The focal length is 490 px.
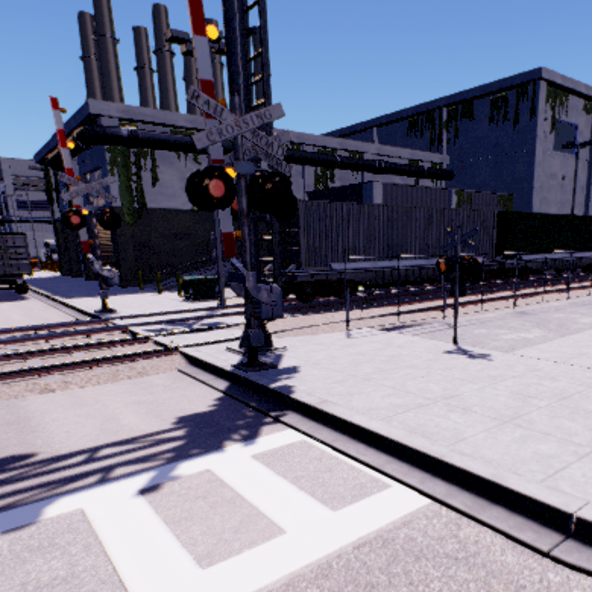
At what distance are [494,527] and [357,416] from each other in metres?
2.82

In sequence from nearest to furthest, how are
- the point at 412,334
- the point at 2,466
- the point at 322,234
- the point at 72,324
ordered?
the point at 2,466, the point at 412,334, the point at 72,324, the point at 322,234

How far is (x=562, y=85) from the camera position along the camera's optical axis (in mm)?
40034

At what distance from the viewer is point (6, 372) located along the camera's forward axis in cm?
1048

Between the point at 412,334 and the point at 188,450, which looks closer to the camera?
the point at 188,450

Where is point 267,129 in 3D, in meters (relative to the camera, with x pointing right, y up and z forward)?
(-0.50, 3.48, 11.24)

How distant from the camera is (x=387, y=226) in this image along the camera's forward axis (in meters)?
21.6

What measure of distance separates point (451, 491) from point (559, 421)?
2369mm

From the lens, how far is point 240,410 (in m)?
8.22

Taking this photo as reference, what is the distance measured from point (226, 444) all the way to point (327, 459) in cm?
154

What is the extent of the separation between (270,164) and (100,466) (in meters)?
7.18

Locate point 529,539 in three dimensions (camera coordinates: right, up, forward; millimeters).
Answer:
(2089, -2185, 3867)

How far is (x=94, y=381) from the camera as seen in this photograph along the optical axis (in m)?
10.5

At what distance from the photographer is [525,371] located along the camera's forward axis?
345 inches

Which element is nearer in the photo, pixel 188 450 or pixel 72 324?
pixel 188 450

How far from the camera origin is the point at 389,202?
3415cm

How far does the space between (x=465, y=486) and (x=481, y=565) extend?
126cm

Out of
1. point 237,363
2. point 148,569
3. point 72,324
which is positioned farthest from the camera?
point 72,324

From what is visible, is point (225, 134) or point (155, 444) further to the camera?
point (225, 134)

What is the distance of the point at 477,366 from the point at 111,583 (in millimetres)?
7473

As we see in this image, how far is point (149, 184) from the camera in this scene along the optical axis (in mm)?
34138

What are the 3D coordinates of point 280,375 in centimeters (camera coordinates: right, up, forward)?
(-27, -157, 936)

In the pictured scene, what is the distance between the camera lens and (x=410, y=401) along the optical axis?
289 inches
